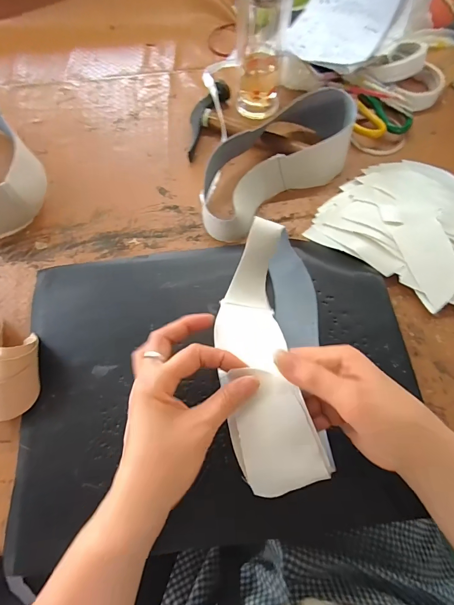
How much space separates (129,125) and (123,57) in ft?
0.720

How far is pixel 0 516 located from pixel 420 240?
54.4 cm

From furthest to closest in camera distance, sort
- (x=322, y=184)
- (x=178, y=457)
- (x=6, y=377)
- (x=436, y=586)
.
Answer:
1. (x=322, y=184)
2. (x=436, y=586)
3. (x=6, y=377)
4. (x=178, y=457)

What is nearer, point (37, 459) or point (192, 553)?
point (37, 459)

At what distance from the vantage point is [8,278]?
0.443 m

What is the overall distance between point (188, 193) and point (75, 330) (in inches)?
9.69

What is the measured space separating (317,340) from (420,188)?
265 mm

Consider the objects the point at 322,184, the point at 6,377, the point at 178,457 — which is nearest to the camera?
the point at 178,457

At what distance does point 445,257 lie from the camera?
0.407 metres

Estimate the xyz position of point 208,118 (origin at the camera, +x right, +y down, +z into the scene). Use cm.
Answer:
(-2.8, -28.0, 52.7)

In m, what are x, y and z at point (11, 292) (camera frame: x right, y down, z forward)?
(-0.272, -0.012, 0.435)

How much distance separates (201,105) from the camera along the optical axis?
53.2 centimetres

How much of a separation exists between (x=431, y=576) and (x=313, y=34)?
0.736 metres

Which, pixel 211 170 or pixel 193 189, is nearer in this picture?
pixel 211 170

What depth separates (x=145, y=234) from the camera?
47.0cm

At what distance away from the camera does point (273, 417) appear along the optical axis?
0.880 ft

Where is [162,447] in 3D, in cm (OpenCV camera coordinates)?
(-4.4, 9.8, 23.4)

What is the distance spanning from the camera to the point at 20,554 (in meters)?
0.306

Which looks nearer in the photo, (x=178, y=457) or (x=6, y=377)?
(x=178, y=457)

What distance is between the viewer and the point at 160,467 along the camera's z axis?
23.2cm

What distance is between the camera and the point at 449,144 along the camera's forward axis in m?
0.542

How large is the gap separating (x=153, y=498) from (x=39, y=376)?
213 mm

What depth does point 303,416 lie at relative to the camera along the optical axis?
0.265 m
